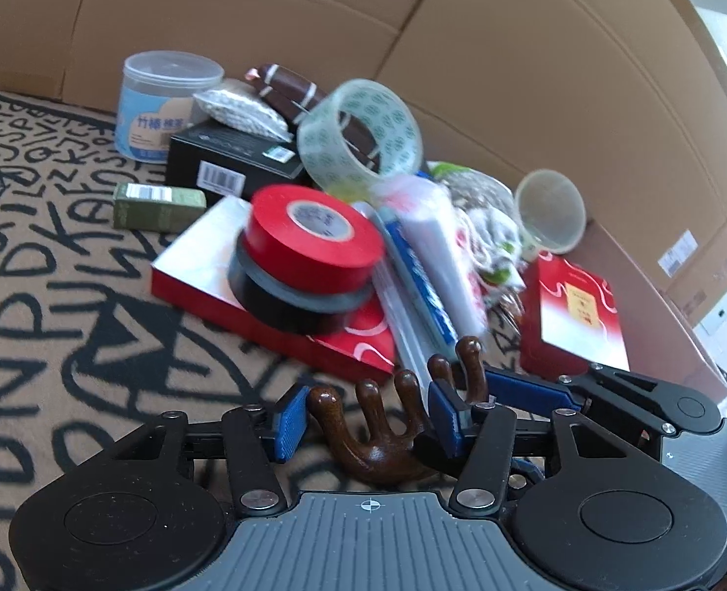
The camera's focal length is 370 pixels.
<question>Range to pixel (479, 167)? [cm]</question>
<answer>38.6 cm</answer>
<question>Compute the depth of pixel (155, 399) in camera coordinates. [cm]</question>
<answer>13.5 cm</answer>
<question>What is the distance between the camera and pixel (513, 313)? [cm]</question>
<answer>33.9 cm</answer>
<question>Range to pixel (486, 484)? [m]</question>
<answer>0.064 m</answer>
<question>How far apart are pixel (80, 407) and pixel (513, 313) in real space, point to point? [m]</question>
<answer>0.347 m</answer>
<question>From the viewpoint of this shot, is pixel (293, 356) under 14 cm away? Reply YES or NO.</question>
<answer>NO</answer>
